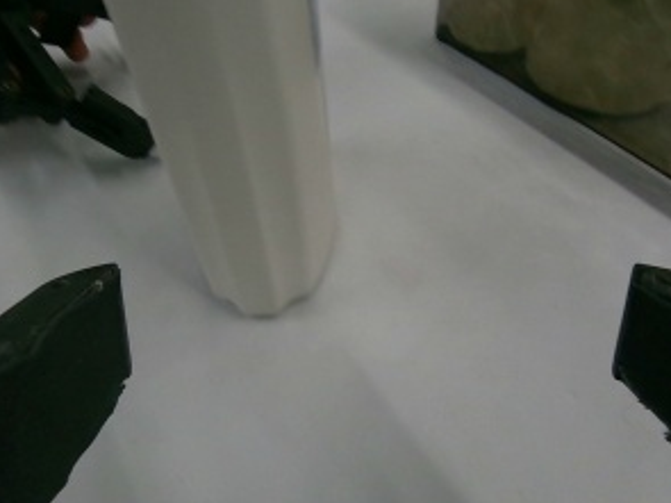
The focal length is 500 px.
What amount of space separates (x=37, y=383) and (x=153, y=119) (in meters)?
0.085

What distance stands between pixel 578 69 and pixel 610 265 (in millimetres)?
103

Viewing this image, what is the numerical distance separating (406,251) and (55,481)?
16.5cm

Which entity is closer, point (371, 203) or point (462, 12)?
point (371, 203)

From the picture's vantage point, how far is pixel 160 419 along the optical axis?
17.0 cm

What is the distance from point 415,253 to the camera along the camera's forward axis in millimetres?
211

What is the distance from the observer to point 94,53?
33.1 cm

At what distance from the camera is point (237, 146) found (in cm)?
13.1

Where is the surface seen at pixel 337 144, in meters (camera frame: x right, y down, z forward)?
(0.001, -0.056, 0.259)

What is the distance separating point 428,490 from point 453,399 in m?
0.031

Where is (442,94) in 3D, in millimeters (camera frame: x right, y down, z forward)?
(61, -89, 282)

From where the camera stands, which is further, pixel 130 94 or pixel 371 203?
pixel 130 94

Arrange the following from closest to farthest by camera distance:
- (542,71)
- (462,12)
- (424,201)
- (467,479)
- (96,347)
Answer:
1. (96,347)
2. (467,479)
3. (424,201)
4. (542,71)
5. (462,12)

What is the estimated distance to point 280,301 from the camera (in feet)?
0.612

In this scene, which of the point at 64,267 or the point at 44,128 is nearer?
the point at 64,267

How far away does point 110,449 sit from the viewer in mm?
165

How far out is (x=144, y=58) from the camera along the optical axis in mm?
115

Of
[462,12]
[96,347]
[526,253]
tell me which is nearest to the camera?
[96,347]

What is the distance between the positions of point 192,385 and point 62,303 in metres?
0.116

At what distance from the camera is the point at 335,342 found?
18.6cm

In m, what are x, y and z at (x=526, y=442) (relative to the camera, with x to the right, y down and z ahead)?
(0.062, 0.062, 0.161)

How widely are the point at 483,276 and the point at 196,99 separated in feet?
0.439

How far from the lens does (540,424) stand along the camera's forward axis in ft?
0.540
